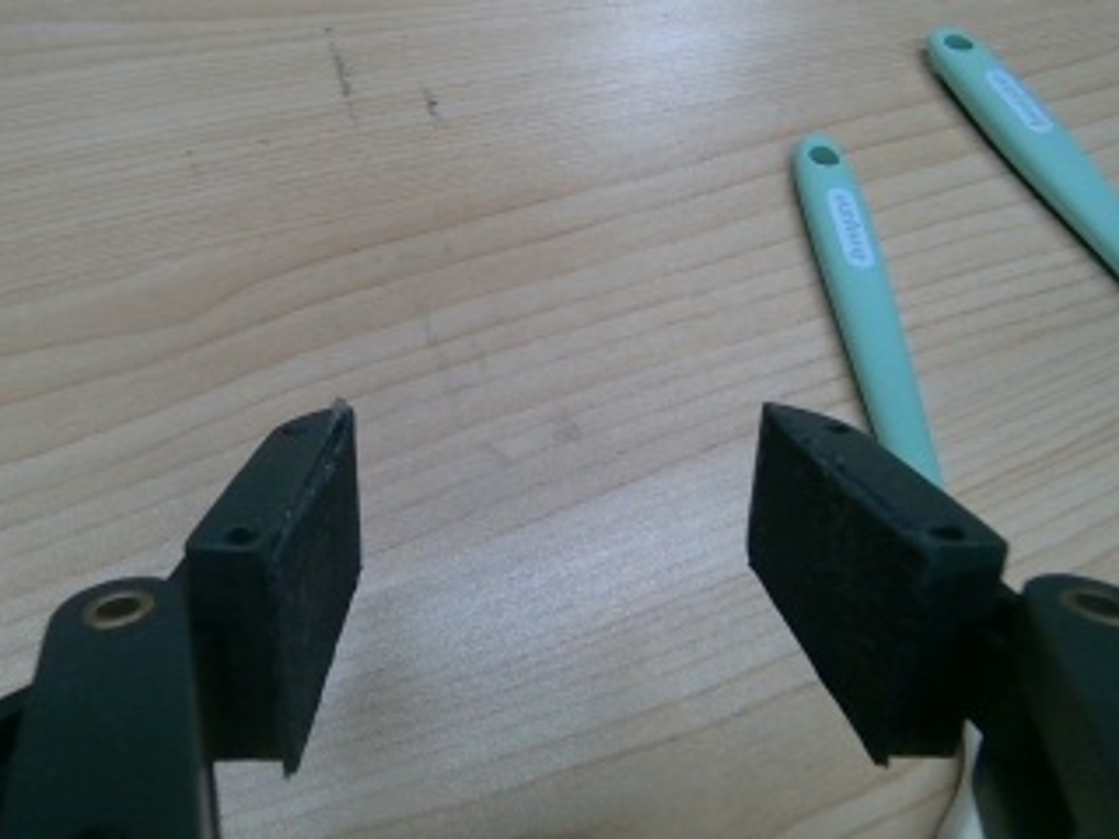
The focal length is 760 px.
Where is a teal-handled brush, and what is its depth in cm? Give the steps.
Location: (1026, 134)
Edges: (1065, 219), (1107, 182)
Span in the image = sqrt((1107 - 1065)^2 + (219 - 182)^2) = 56 px
Physical span ≈ 1.4 cm
Depth = focal length * physical span / span in the image = 760 * 1.4 / 56 = 19.0 cm
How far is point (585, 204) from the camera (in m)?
0.190
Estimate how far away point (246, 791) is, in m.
0.127
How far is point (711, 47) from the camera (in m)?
0.220
